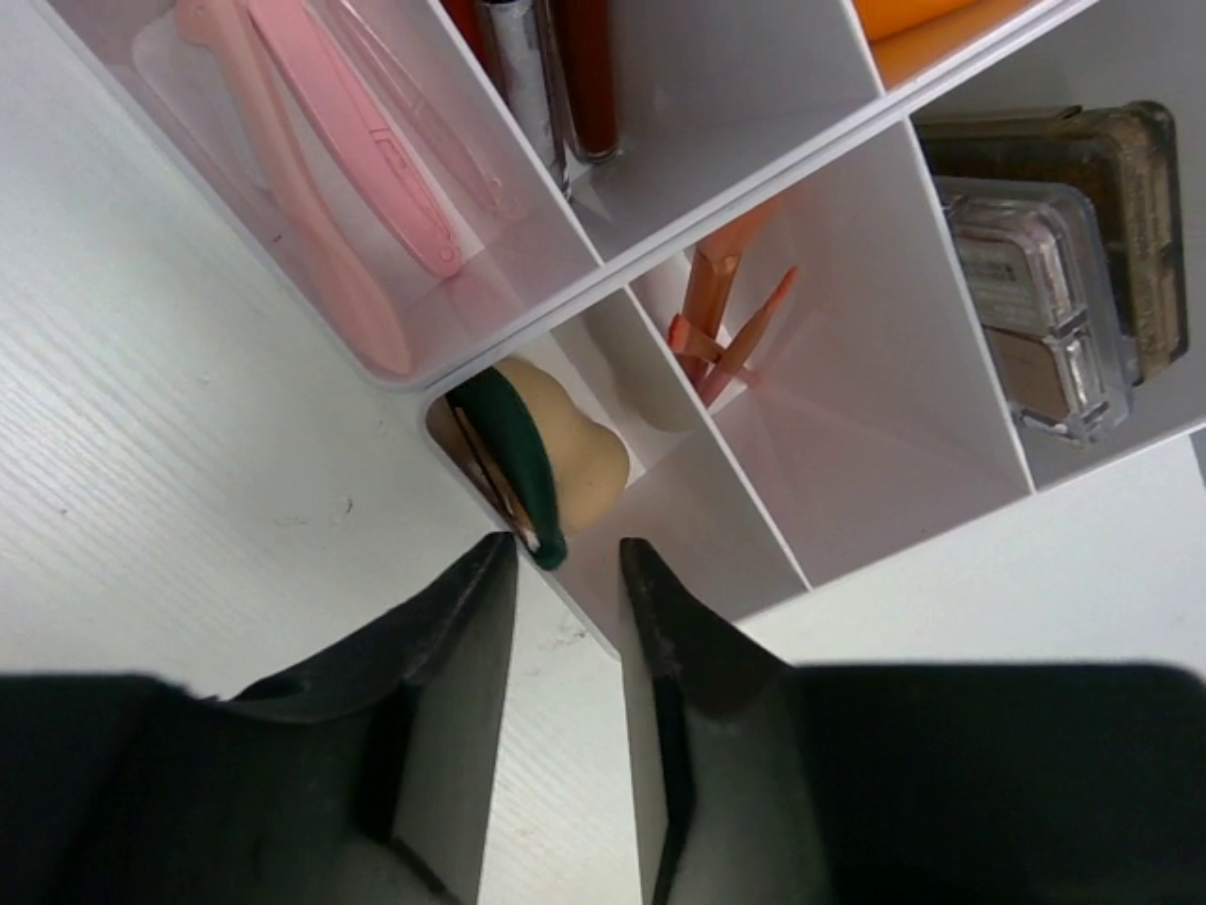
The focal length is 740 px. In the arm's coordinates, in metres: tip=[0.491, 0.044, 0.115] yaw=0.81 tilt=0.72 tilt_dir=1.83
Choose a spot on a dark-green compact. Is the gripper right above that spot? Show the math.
Dark-green compact: pixel (513, 462)
Where the gripper would land: (543, 524)
Offset right in the image ≈ -0.006 m
Offset up in the image ≈ 0.015 m
Image right, in the arm's axes = (cos(yaw), sin(yaw)) = (cos(0.81), sin(0.81)) = (0.689, 0.724)
Image up, in the arm's axes = (-sin(yaw), cos(yaw)) = (-0.724, 0.689)
Move = offset right × image right + offset up × image up = -0.006 × (0.689, 0.724) + 0.015 × (-0.724, 0.689) = (-0.015, 0.006) m
Target = tip + move = (0.491, 0.044) + (-0.015, 0.006) = (0.476, 0.050) m
Length of the move = √((-0.015)² + 0.006²) = 0.016 m
Lined up (within 0.02 m)? 0.016 < 0.02, so yes
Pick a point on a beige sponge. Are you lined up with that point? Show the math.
Beige sponge: pixel (583, 462)
Where the gripper would land: (543, 524)
Offset right in the image ≈ 0.027 m
Offset up in the image ≈ 0.001 m
Image right, in the arm's axes = (cos(yaw), sin(yaw)) = (cos(0.81), sin(0.81)) = (0.689, 0.724)
Image up, in the arm's axes = (-sin(yaw), cos(yaw)) = (-0.724, 0.689)
Move = offset right × image right + offset up × image up = 0.027 × (0.689, 0.724) + 0.001 × (-0.724, 0.689) = (0.018, 0.020) m
Target = tip + move = (0.491, 0.044) + (0.018, 0.020) = (0.509, 0.064) m
Length of the move = √(0.018² + 0.020²) = 0.027 m
Lined up (within 0.02 m)? 0.027 ≥ 0.02, so no
